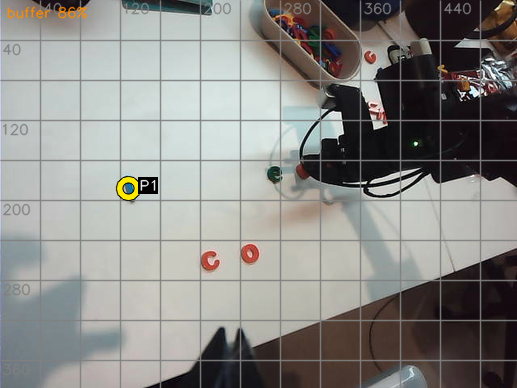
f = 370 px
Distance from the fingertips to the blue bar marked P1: 377mm.
